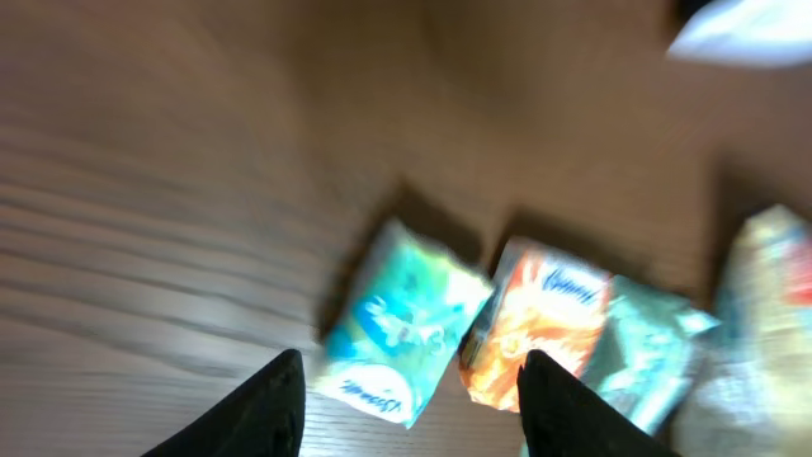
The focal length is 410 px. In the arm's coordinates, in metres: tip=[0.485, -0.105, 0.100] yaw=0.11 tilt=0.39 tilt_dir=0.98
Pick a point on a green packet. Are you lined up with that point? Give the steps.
Green packet: pixel (419, 293)
Spot straight below the gripper: (357, 280)
Error right in the picture ≈ 0.024 m
Error up in the picture ≈ -0.005 m
Picture right, in the arm's axes = (cos(yaw), sin(yaw)) = (cos(0.11), sin(0.11)) = (0.994, 0.110)
Picture up, in the arm's axes = (-sin(yaw), cos(yaw)) = (-0.110, 0.994)
Move = error right * picture right + error up * picture up = 0.024 * (0.994, 0.110) + (-0.005) * (-0.110, 0.994) = (0.024, -0.002) m
Goal = tip + move = (0.485, -0.105) + (0.024, -0.002) = (0.509, -0.107) m
Distance to move = sqrt(0.024^2 + (-0.002)^2) = 0.024 m
Lined up (within 0.02 m)? 0.024 >= 0.02, so no
